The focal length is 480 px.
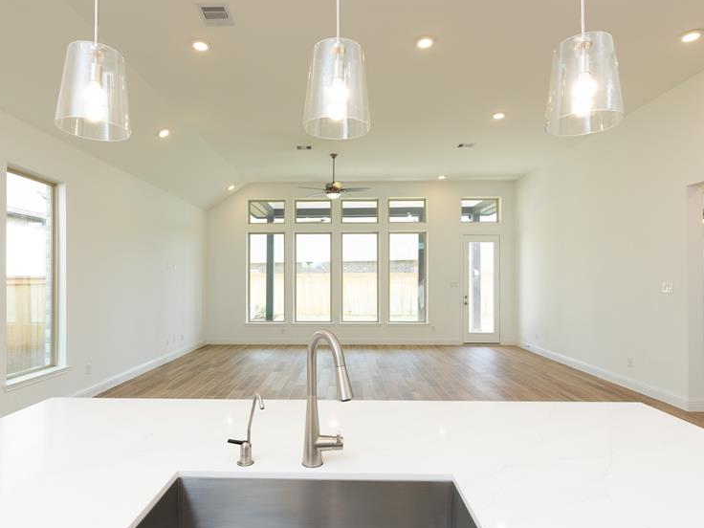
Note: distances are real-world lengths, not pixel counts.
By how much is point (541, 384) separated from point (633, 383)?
3.07 ft

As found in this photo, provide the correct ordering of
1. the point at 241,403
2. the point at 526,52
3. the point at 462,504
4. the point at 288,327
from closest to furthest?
1. the point at 462,504
2. the point at 241,403
3. the point at 526,52
4. the point at 288,327

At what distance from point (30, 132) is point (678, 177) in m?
5.91

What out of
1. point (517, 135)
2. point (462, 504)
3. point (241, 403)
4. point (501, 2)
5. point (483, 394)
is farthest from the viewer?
point (517, 135)

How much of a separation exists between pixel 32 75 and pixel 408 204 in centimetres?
676

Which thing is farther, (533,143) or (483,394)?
(533,143)

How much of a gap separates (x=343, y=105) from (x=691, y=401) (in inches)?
188

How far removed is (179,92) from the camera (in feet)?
15.2

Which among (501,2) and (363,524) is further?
(501,2)

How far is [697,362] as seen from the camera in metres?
4.49

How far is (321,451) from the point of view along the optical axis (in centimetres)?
119

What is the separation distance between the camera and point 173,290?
745 centimetres

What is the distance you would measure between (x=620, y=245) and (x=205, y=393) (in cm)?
497

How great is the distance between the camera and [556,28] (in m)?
3.65

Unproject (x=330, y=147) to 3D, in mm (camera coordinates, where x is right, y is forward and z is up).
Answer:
(-308, 6714, 1616)

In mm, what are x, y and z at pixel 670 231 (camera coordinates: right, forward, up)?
(3086, 4768, 316)

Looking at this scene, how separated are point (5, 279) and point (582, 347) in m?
6.57

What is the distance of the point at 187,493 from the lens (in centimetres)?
112

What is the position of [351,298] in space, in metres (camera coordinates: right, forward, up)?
(-0.02, 9.32, -0.69)

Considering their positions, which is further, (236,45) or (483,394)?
(483,394)

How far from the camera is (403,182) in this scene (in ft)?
30.2

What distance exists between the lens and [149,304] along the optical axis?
256 inches

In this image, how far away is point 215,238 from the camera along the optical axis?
9.19 m
